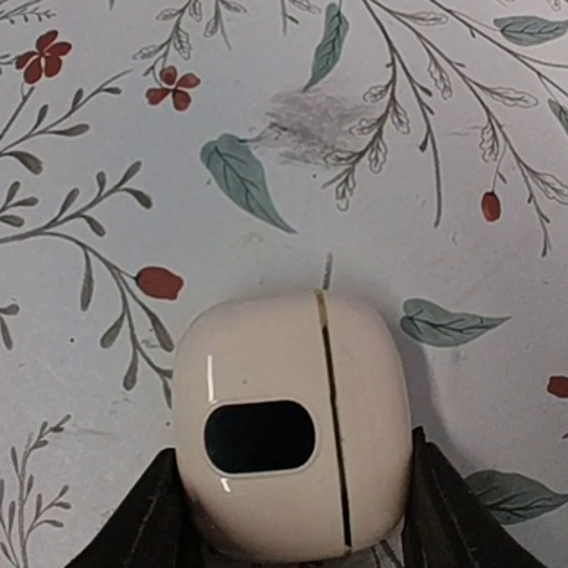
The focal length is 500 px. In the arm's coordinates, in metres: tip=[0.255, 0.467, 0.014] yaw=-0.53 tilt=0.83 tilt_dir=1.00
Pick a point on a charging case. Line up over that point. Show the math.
Charging case: at (292, 423)
Going straight down, the gripper lands at: (298, 469)
Gap right in the image ≈ -0.002 m
Gap up in the image ≈ 0.011 m
Image right, in the arm's axes = (cos(yaw), sin(yaw)) = (cos(-0.53), sin(-0.53)) = (0.863, -0.506)
Image up, in the arm's axes = (-sin(yaw), cos(yaw)) = (0.506, 0.863)
Move = gap right * image right + gap up * image up = -0.002 * (0.863, -0.506) + 0.011 * (0.506, 0.863) = (0.004, 0.011) m
Goal = tip + move = (0.255, 0.467) + (0.004, 0.011) = (0.259, 0.478) m
Length of the move = sqrt(0.004^2 + 0.011^2) = 0.012 m
Lined up to begin with (within 0.02 m)? 0.012 < 0.02, so yes
